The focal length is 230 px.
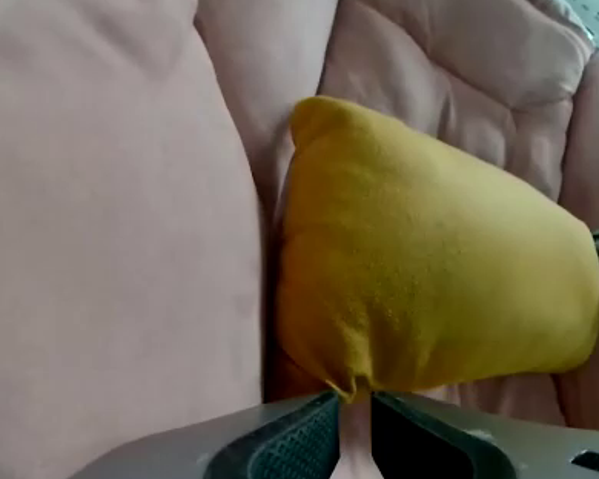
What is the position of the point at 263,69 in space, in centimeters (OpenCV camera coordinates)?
(-2.4, -10.0, 12.7)

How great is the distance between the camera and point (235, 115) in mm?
131

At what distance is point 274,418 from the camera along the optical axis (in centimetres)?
6.6

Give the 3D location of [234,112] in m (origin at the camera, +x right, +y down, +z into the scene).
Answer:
(-0.039, -0.073, 0.130)

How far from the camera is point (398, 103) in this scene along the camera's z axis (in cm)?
17.7

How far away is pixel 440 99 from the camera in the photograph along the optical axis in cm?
18.3

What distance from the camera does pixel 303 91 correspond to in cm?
15.1

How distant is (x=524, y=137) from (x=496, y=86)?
70mm

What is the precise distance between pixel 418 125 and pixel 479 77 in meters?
0.105

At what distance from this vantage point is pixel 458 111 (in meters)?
0.187

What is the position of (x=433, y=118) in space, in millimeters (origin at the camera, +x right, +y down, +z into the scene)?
(119, -119, 186)

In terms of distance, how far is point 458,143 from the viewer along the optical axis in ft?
0.635

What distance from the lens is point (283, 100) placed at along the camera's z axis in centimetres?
14.2

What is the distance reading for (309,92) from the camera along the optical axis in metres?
0.157
